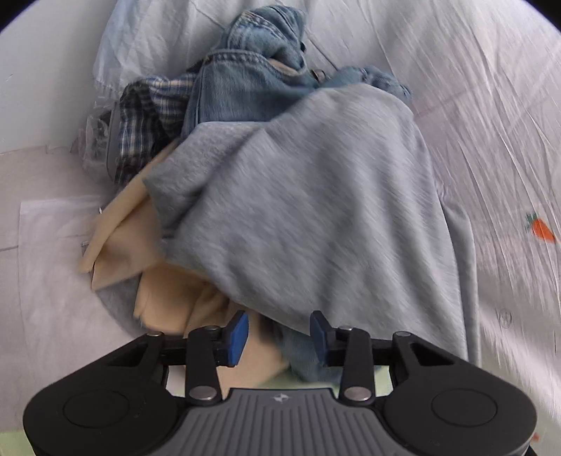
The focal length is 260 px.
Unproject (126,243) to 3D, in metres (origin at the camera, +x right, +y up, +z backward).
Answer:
(-0.123, 0.008, -0.183)

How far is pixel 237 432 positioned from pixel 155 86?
20.4cm

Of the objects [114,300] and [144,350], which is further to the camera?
[114,300]

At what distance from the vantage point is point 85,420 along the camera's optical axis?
3.9cm

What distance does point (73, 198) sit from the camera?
0.708 feet

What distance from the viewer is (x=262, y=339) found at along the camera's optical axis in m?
0.20

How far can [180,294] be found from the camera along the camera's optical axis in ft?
0.70

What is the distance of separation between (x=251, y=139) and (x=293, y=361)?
17.3 centimetres

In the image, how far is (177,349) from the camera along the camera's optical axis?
85 mm

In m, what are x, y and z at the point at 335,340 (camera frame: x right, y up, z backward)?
(0.022, -0.034, -0.098)

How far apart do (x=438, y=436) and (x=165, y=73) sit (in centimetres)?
28.1

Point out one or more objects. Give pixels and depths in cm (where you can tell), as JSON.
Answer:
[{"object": "grey sweatshirt", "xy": [309, 218]}, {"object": "checked shirt", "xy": [147, 116], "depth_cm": 17.9}, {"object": "beige garment", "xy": [123, 242], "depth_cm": 18.3}]

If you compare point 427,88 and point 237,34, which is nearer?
point 237,34

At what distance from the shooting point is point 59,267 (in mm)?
186

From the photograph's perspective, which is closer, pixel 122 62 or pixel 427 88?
pixel 122 62

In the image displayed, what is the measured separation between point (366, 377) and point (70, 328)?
0.786 ft

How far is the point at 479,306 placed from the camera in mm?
342

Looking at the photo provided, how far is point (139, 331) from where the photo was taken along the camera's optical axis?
207 millimetres
